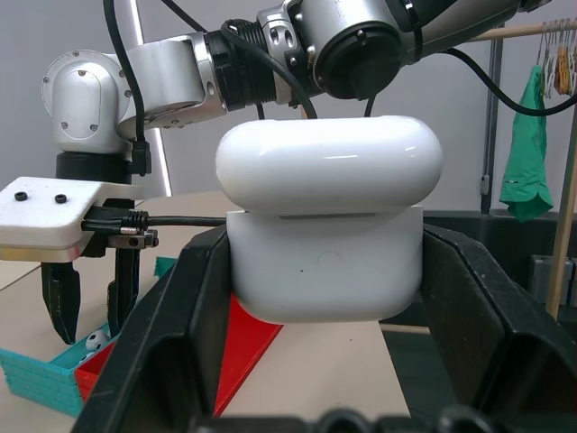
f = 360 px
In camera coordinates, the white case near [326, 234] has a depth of 8.4 cm.
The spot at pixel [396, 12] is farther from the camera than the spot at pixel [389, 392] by 4.0 cm.
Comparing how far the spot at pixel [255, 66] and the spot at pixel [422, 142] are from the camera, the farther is the spot at pixel [255, 66].
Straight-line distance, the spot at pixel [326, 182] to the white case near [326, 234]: 1.6 cm.
